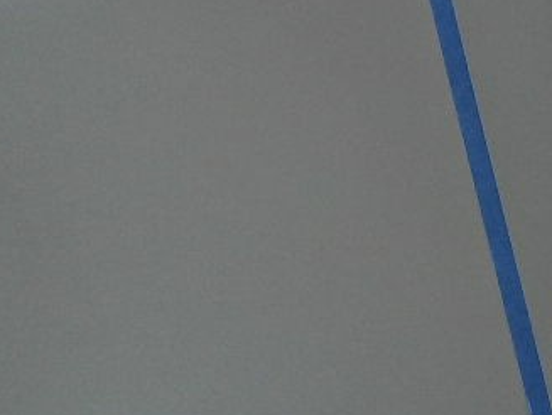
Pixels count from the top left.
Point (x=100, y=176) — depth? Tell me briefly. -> Along the camera's viewing axis, point (x=100, y=176) is 38.2 cm out.
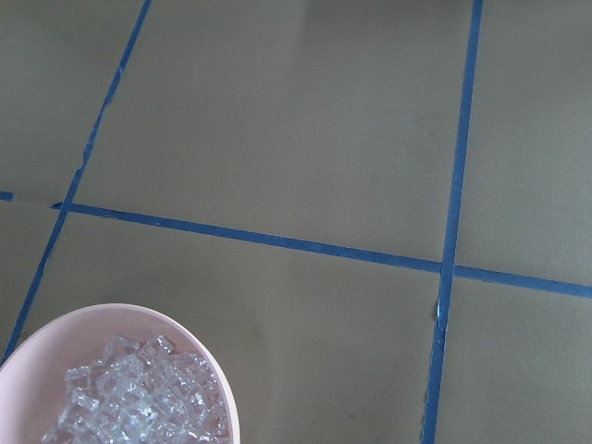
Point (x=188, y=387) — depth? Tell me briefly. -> Along the camera's viewing axis, point (x=188, y=387) is 34.7 cm out.
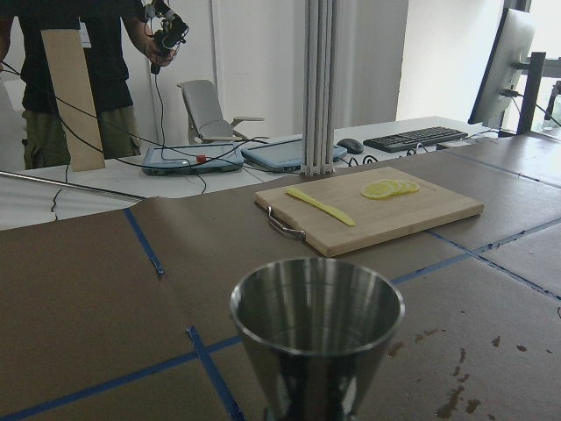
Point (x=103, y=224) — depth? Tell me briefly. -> Along the camera's viewing axis, point (x=103, y=224) is 65.5 cm out.
